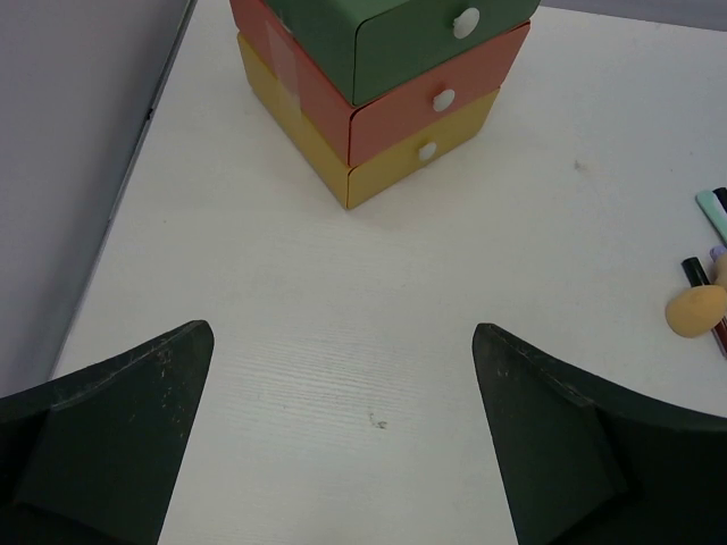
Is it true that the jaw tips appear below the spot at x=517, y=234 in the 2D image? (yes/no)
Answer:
Yes.
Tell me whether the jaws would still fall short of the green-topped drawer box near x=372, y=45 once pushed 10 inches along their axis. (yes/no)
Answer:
no
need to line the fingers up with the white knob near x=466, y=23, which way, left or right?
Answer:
Right.
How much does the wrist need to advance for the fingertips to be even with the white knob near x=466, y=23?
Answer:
24 centimetres.
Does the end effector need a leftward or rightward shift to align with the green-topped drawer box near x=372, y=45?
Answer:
My answer: right.
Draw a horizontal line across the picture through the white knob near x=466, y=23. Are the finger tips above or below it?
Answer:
In the picture, the finger tips are below the white knob near x=466, y=23.
